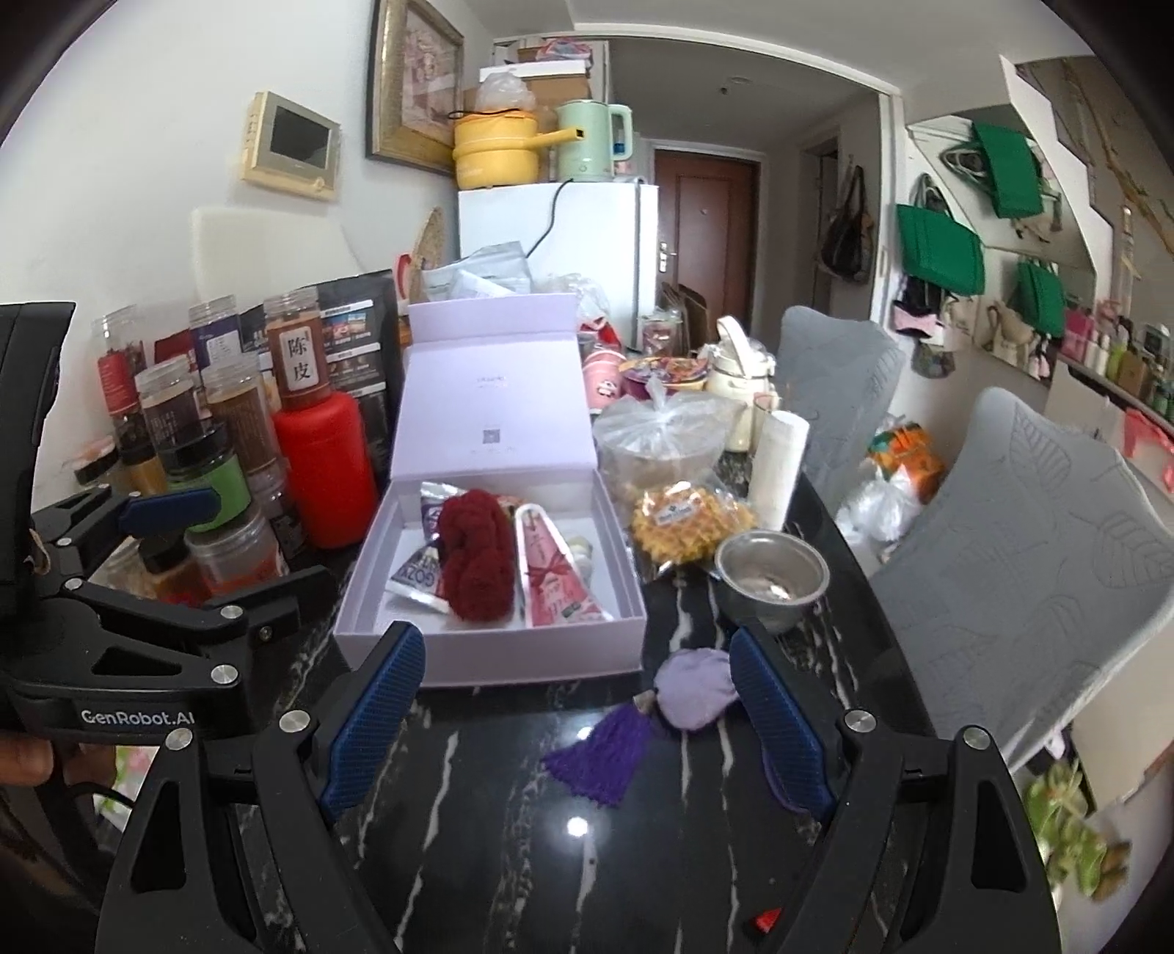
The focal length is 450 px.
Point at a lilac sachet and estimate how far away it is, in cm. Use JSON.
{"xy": [694, 690], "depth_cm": 27.3}
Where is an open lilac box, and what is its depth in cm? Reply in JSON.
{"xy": [352, 609], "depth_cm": 31.1}
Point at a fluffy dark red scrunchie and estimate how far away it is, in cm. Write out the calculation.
Pixel: (475, 561)
Edges: (444, 558), (512, 553)
Apparent span = sqrt((512 - 444)**2 + (558 - 553)**2) = 68 px
Actual span ~ 5.5 cm
Distance = focal length * actual span / apparent span = 450 * 5.5 / 68 = 36.4 cm
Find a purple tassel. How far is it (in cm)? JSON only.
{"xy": [599, 759], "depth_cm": 25.2}
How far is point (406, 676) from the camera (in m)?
0.10
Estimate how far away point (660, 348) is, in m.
0.90
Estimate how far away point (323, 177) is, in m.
0.51
